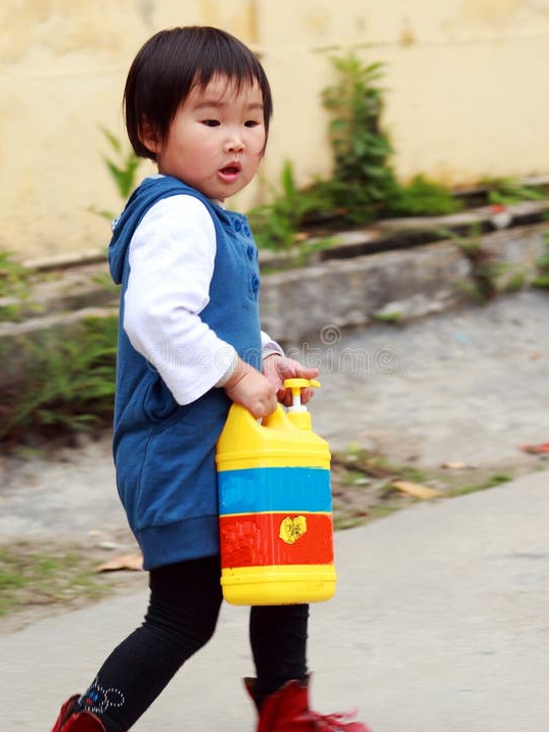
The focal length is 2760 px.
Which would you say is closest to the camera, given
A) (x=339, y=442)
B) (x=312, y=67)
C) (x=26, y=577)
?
(x=26, y=577)

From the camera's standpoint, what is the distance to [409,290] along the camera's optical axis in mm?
11467

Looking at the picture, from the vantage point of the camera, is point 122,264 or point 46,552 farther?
point 46,552

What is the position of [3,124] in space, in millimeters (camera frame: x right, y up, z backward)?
(-986, 881, -10026)

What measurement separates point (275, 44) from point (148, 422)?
676cm

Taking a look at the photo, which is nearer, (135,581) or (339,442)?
(135,581)

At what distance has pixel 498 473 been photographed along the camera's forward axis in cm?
897

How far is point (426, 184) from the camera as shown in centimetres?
1261

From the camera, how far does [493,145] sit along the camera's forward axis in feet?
43.7

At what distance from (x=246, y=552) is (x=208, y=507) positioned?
122 mm

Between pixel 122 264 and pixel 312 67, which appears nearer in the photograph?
pixel 122 264

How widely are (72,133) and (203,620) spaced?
560 cm

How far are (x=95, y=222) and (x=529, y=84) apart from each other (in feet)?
11.9

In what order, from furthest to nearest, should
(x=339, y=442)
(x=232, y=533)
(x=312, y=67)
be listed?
(x=312, y=67), (x=339, y=442), (x=232, y=533)

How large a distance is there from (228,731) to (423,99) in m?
7.32

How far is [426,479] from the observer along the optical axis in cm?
885

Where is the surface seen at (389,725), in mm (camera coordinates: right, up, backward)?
(236, -742, -5692)

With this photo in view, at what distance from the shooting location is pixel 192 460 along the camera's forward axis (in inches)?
193

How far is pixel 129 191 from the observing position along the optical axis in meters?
9.95

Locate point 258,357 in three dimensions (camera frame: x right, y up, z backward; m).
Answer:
(-0.03, 0.02, -5.22)

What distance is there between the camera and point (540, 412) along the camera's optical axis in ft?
33.5

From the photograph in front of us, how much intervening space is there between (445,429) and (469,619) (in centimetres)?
311

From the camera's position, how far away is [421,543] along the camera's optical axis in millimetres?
7722
